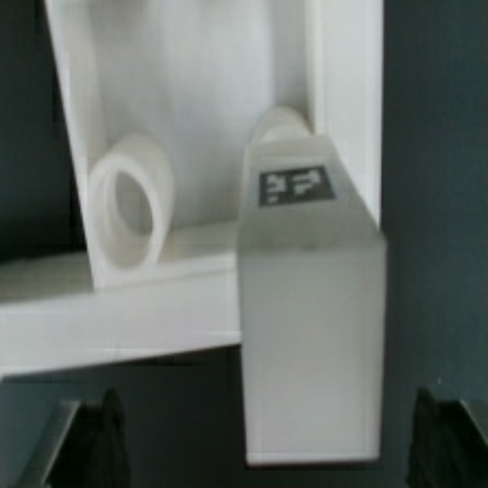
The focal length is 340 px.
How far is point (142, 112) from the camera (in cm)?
16.3
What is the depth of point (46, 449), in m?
0.070
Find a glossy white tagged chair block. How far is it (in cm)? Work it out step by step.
Pixel: (310, 306)
Opposite edges: (240, 286), (384, 286)
Apparent size = 384 - 240 = 144 px
Real size: about 3.0 cm
Depth = focal length * real size / apparent size = 340 * 3.0 / 144 = 7.1 cm
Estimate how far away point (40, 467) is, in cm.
7.1
